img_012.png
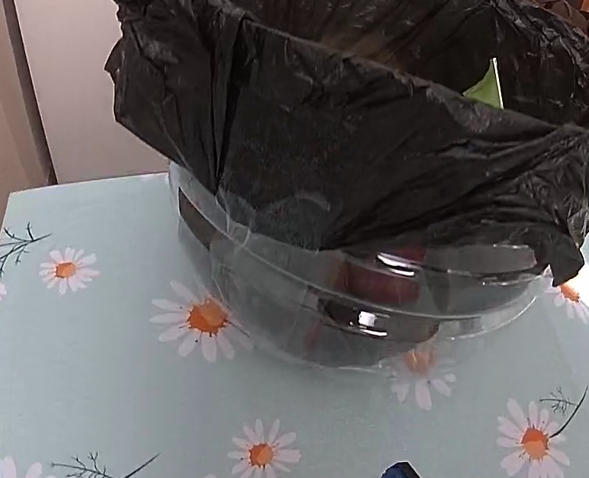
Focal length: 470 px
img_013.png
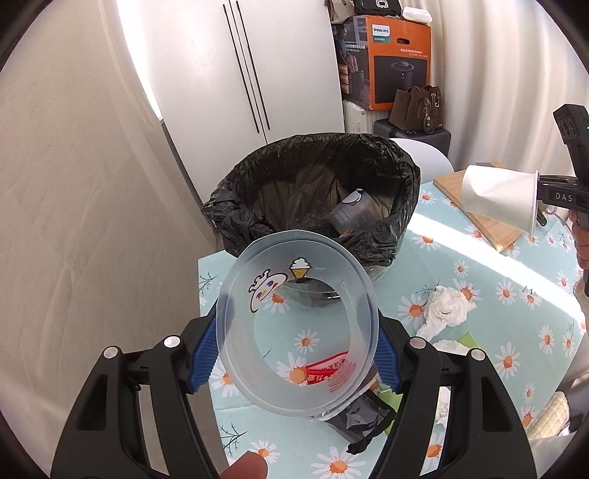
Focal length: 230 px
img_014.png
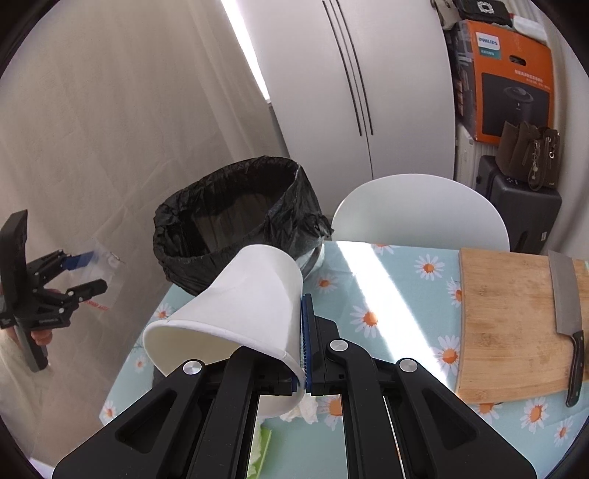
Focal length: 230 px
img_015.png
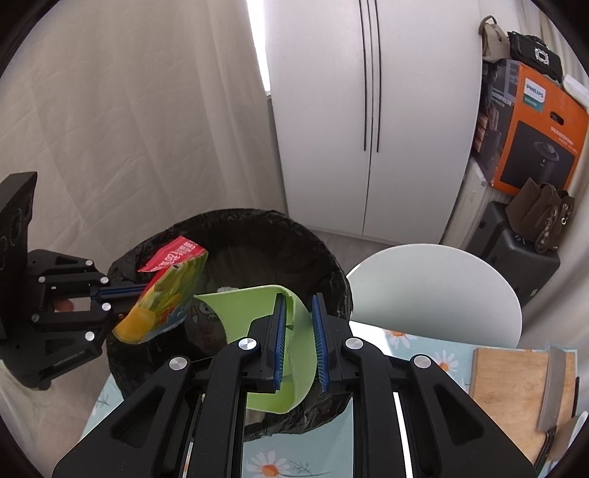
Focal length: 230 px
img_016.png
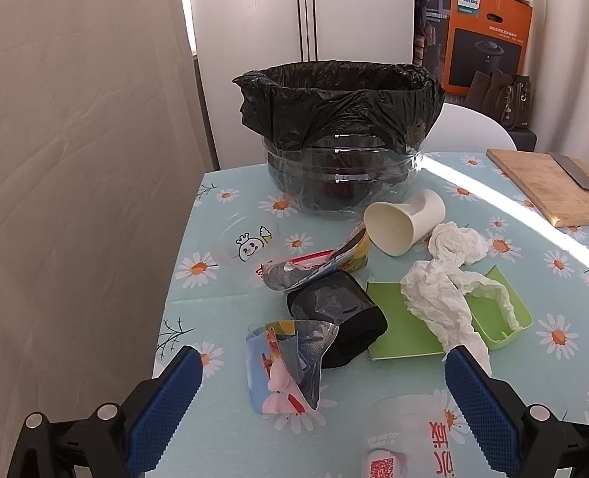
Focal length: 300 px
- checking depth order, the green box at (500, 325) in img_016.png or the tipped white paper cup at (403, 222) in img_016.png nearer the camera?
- the green box
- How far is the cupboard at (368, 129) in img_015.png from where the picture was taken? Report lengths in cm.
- 91.0cm
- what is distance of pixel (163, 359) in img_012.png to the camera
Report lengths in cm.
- 25.2cm
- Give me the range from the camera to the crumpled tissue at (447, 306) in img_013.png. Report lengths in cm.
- 26.2cm
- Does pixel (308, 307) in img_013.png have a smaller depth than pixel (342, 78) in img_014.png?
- yep
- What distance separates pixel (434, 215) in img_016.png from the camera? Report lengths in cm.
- 33.8cm
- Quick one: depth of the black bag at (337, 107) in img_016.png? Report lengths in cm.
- 28.4cm
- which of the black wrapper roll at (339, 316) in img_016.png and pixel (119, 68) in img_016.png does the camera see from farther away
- pixel (119, 68) in img_016.png
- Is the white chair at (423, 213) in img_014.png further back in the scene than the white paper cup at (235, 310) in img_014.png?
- yep
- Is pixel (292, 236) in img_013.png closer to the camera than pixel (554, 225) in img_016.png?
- yep
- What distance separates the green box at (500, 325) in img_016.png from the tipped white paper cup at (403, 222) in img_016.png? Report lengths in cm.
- 15.3cm
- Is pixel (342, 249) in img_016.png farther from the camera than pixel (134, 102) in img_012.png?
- yep
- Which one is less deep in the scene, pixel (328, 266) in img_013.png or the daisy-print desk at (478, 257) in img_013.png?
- pixel (328, 266) in img_013.png
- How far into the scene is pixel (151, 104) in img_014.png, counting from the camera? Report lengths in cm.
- 53.0cm
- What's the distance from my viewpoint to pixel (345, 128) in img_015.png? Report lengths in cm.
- 95.2cm
